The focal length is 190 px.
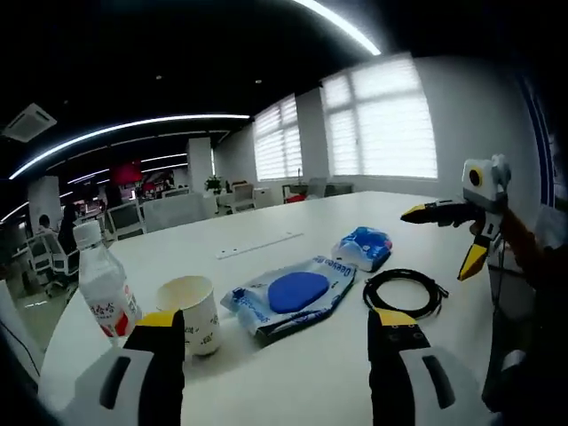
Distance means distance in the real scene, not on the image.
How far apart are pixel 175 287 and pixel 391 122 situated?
2692mm

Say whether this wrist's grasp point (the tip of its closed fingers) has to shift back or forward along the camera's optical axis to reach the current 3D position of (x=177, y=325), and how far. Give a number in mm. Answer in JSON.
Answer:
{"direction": "back", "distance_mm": 46}

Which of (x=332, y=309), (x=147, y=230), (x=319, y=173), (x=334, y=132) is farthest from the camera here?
(x=319, y=173)

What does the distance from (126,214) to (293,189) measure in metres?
2.572

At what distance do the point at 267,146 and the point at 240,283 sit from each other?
4471 mm

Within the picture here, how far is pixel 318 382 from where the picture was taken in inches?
5.34

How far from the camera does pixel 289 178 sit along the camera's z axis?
3886 millimetres

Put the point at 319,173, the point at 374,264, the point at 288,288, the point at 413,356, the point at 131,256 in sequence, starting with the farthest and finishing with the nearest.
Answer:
1. the point at 319,173
2. the point at 131,256
3. the point at 374,264
4. the point at 288,288
5. the point at 413,356

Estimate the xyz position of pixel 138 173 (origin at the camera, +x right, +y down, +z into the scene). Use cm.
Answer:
(-241.5, -89.0, 246.1)

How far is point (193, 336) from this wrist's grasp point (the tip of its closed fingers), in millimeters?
116

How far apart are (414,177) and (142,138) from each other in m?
5.966

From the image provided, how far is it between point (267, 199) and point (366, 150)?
204.4cm

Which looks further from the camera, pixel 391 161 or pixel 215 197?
pixel 215 197

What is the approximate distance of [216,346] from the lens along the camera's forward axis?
18.2 cm

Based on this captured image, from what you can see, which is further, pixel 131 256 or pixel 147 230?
pixel 147 230

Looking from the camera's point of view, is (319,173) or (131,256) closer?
(131,256)

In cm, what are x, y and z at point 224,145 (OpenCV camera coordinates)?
(-203.4, -289.1, 620.4)

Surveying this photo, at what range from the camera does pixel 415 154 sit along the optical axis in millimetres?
1717

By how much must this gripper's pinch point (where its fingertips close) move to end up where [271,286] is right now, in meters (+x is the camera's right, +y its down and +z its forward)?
(-0.012, 0.049, 0.172)

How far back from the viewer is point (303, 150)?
10.978ft

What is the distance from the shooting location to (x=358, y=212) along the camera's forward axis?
0.866m

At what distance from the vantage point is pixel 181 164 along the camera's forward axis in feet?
17.840

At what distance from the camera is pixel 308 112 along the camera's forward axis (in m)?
2.990

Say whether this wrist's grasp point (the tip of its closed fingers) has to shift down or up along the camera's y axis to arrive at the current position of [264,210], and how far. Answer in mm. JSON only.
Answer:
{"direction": "up", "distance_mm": 138}

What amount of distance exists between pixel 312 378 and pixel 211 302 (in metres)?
0.134

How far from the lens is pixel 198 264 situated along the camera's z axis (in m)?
0.444

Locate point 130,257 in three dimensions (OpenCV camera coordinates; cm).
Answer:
(-53.1, 11.4, 50.2)
